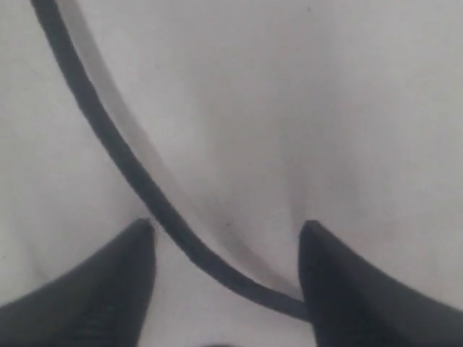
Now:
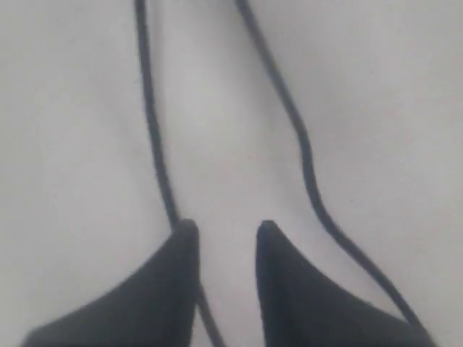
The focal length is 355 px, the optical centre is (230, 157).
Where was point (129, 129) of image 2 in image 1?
out of view
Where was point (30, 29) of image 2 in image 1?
out of view
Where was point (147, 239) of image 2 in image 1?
out of view
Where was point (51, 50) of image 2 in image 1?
out of view
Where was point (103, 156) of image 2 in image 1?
out of view
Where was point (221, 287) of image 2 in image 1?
out of view
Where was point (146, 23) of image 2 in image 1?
out of view
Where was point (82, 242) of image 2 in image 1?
out of view
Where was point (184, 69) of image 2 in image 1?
out of view
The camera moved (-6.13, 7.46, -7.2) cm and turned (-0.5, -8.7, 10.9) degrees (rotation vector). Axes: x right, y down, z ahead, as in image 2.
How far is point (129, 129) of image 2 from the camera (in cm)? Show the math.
Match in image 1: out of view, so can't triangulate
Estimated depth ≈ 22.0 cm
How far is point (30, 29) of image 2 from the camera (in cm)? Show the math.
Match in image 1: out of view, so can't triangulate
Estimated depth ≈ 21.2 cm
